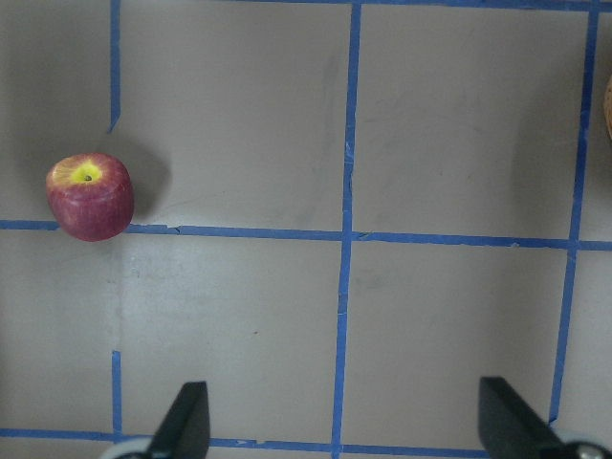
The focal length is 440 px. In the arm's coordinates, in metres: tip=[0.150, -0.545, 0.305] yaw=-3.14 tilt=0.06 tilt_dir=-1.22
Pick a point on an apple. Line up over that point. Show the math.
Apple: pixel (90, 193)
Where the gripper would land: (326, 267)
Error right in the picture ≈ -0.215 m
Error up in the picture ≈ 0.080 m
Picture right, in the arm's axes = (cos(yaw), sin(yaw)) = (cos(-3.14), sin(-3.14)) = (-1.000, -0.002)
Picture up, in the arm's axes = (-sin(yaw), cos(yaw)) = (0.002, -1.000)
Move = error right · picture right + error up · picture up = -0.215 · (-1.000, -0.002) + 0.080 · (0.002, -1.000) = (0.215, -0.080) m
Goal = tip + move = (0.150, -0.545) + (0.215, -0.080) = (0.365, -0.625) m
Distance to move = √(0.215² + (-0.080)²) = 0.229 m
Lined up before the move (within 0.02 m)? 0.229 ≥ 0.02, so no
